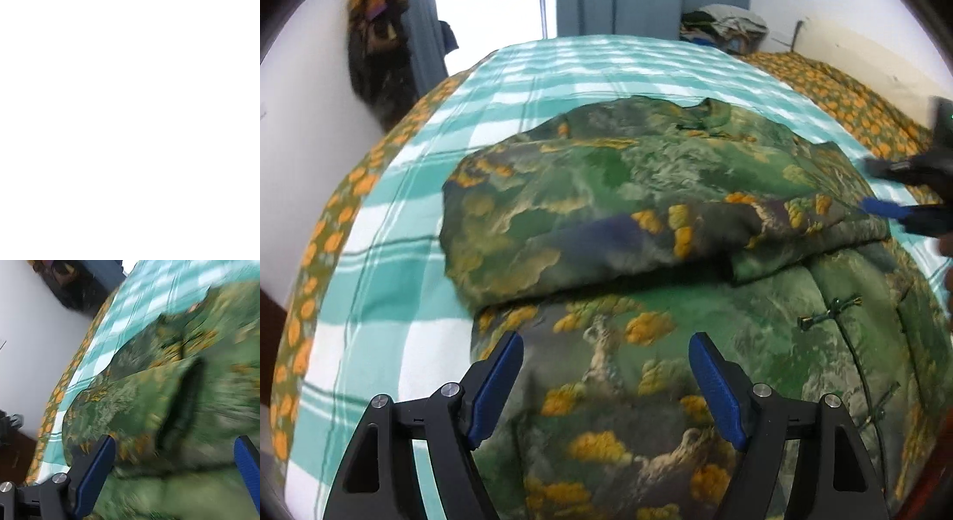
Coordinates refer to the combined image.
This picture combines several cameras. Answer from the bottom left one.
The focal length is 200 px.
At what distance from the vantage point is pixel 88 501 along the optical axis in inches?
3.09

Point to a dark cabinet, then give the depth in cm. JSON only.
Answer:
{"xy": [10, 457], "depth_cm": 120.1}

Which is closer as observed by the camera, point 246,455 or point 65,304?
point 246,455

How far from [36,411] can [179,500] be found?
6.567 ft

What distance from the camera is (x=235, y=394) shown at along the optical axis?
0.188 meters

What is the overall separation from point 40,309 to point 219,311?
7.595 ft

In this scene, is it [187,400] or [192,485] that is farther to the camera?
[187,400]

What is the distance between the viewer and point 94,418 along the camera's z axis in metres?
0.352

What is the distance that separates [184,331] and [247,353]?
0.167m

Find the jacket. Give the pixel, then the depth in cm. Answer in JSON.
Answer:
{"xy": [259, 378], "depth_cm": 17.5}

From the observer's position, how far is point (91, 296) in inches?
89.78

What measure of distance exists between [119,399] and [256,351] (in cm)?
20.6

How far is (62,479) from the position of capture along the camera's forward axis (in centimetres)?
8.0

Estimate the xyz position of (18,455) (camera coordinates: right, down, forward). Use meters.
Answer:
(-0.827, 0.464, 1.260)

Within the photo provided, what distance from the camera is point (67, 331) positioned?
7.663ft

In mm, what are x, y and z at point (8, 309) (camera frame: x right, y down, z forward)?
(-1381, -830, 1796)

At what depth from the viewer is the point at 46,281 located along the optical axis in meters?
2.104

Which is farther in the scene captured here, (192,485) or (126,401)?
(126,401)

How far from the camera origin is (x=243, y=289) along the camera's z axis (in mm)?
277
